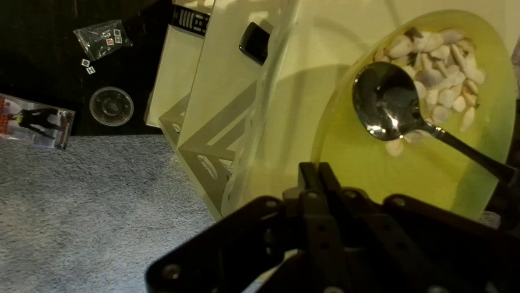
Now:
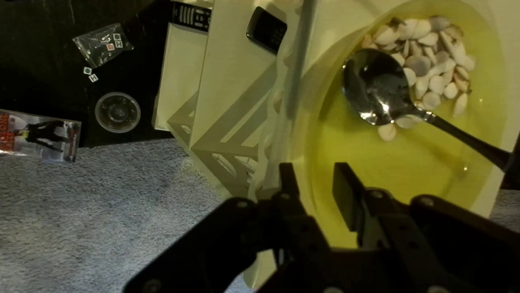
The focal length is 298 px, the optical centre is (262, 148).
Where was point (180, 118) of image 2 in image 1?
[171, 116]
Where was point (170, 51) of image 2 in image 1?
[168, 51]
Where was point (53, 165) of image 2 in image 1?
[43, 149]
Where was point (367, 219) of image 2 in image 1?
on the gripper
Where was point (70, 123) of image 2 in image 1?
[64, 112]
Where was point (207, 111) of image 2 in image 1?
[196, 114]
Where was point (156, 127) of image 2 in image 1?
[147, 123]
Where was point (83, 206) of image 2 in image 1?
[69, 193]
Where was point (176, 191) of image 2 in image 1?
[163, 186]
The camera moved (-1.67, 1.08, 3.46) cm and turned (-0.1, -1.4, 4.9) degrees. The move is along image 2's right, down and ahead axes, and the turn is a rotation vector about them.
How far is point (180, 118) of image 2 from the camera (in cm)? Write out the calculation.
In image 1: (171, 116)
Lens distortion: small
Without the rotation = (171, 116) rotated by (0.1, 1.4, -4.9) degrees = (176, 123)
Disparity in y = 123 − 118 = 5 px, too small to triangulate
Depth ≈ 80.6 cm
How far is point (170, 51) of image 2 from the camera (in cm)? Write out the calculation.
In image 1: (168, 51)
Lens distortion: small
Without the rotation = (168, 51) rotated by (0.1, 1.4, -4.9) degrees = (168, 59)
Disparity in y = 59 − 51 = 8 px, too small to triangulate
Depth ≈ 75.7 cm
